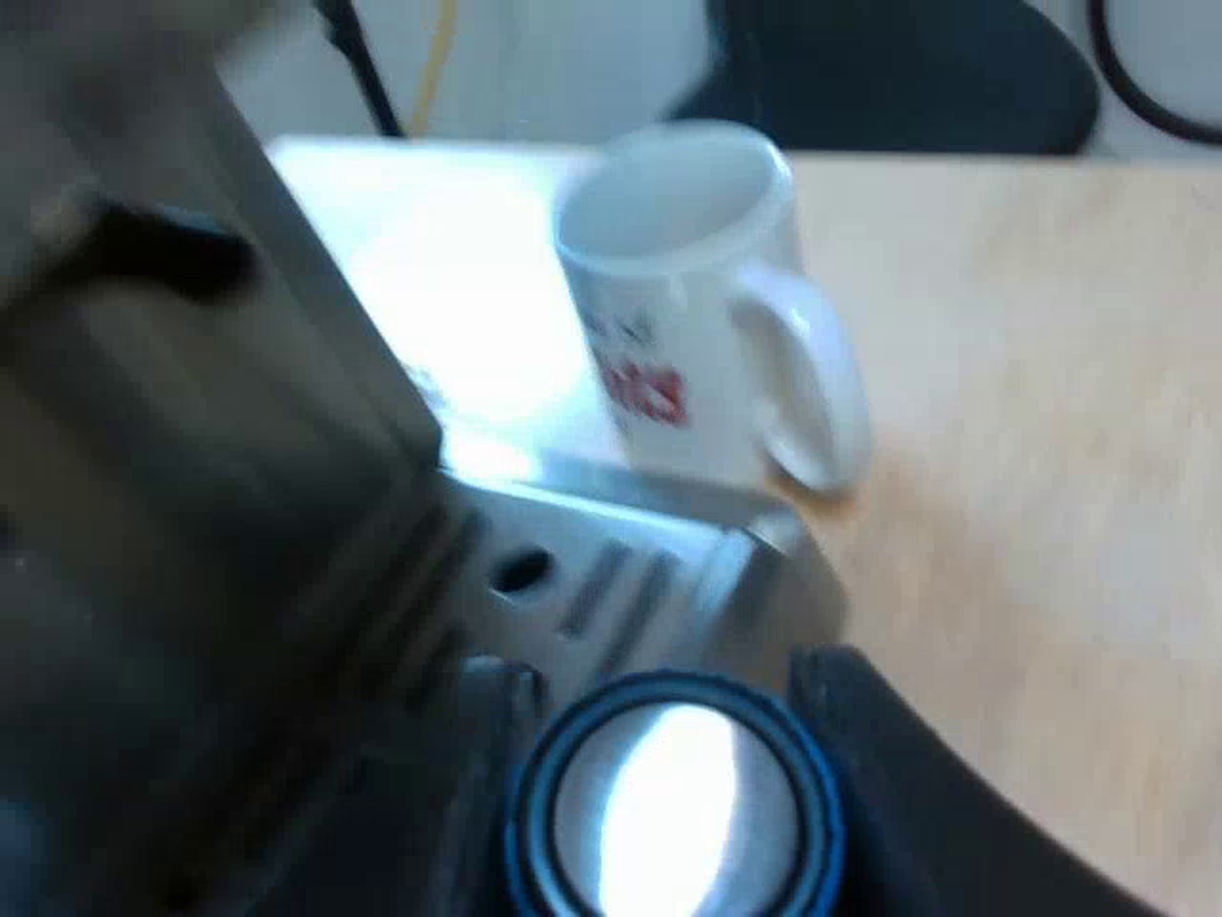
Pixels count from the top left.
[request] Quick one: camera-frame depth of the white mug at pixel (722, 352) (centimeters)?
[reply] 36.7 cm from the camera.
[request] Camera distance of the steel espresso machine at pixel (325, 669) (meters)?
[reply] I'd estimate 0.315 m.
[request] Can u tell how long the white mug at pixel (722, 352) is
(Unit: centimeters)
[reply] That's around 12.5 cm.
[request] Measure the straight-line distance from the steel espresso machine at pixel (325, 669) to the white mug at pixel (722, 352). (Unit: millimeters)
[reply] Looks like 154 mm.
